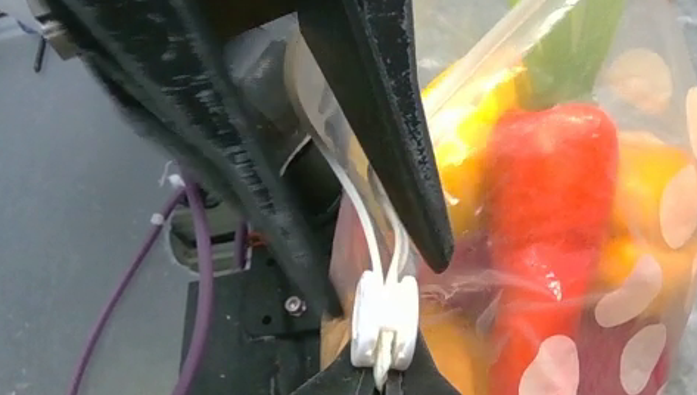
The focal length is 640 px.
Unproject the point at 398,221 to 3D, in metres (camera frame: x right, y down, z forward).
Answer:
(0.012, 0.006, 0.145)

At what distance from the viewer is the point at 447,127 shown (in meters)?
0.20

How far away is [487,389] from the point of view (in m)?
0.19

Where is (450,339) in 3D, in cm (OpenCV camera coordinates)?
(3.1, 4.3, 18.7)

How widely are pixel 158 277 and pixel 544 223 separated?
318mm

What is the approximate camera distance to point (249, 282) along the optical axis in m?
0.41

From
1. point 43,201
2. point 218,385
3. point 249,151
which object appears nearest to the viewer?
point 249,151

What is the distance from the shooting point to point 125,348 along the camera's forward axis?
1.387 ft

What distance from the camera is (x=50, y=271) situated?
48.2 cm

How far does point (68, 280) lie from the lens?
18.59 inches

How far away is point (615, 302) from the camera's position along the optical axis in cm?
20.7

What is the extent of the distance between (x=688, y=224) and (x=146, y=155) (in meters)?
0.41

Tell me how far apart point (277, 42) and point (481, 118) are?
0.505 feet

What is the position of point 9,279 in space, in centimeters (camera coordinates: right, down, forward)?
(-24.8, 6.1, 49.3)

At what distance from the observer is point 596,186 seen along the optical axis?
19.9 cm

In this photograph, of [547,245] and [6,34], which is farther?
[6,34]

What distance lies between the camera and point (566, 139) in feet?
0.65

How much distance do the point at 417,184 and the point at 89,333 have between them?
371mm

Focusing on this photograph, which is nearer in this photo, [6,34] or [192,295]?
[192,295]

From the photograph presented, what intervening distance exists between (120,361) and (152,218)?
10.2 cm

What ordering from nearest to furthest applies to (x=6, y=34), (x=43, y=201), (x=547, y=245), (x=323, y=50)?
(x=323, y=50) < (x=547, y=245) < (x=43, y=201) < (x=6, y=34)

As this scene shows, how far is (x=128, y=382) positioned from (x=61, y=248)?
137mm

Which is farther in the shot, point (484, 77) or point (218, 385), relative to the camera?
point (218, 385)
